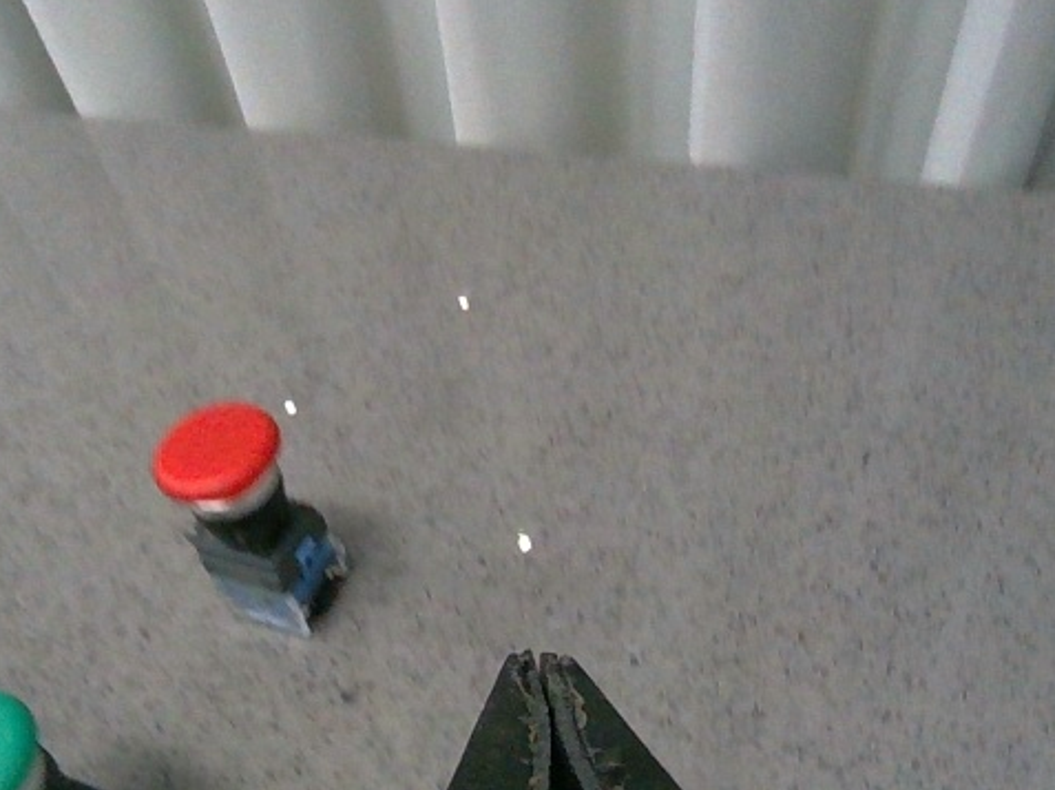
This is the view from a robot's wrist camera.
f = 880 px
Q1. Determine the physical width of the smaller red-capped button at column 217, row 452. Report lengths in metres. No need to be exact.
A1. Around 0.04 metres across.

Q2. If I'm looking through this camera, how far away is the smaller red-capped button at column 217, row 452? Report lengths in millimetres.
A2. 249 millimetres, roughly.

